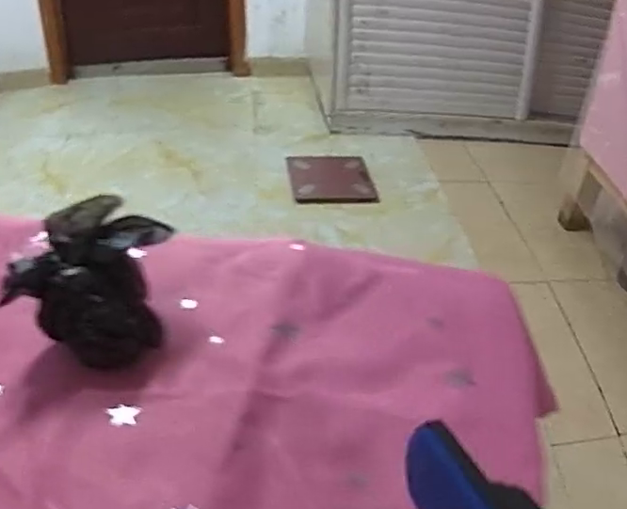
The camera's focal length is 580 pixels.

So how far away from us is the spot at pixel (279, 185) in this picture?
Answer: Estimated at 1.78 metres.
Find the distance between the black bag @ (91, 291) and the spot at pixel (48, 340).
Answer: Around 0.04 metres, point to point.
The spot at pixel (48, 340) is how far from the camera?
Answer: Roughly 0.23 metres.
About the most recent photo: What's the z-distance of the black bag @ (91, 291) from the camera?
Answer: Maybe 0.21 metres.
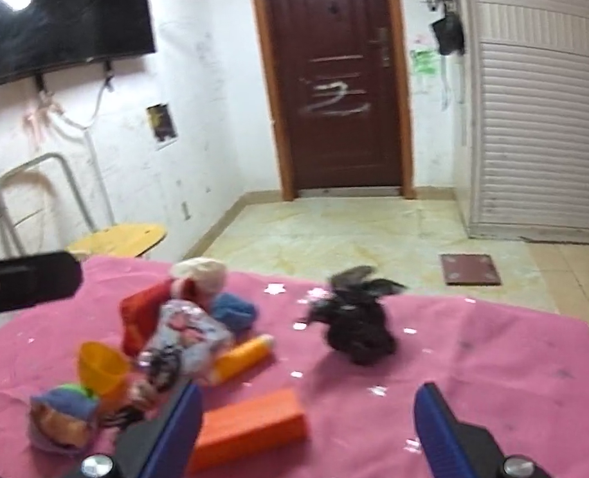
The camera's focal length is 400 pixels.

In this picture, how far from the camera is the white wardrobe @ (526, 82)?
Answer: Roughly 1.54 metres.
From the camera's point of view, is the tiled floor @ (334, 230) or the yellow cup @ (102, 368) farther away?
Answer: The tiled floor is more distant.
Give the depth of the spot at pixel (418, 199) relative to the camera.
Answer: Roughly 2.53 metres.
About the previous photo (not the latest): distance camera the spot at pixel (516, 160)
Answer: Somewhere near 2.03 metres.
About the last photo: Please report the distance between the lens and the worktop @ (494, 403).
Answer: The depth is 0.21 metres.
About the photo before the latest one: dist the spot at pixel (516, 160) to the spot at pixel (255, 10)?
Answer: Roughly 1.25 metres.
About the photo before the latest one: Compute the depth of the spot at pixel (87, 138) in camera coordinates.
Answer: That's 1.99 metres.
